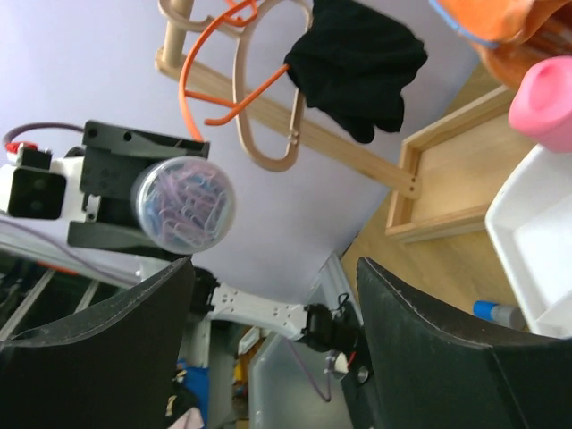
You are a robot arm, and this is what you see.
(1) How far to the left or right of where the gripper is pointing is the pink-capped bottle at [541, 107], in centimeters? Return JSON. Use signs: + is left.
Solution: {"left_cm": -13.8}
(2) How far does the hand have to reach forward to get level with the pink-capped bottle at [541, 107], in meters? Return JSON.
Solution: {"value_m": 0.078}
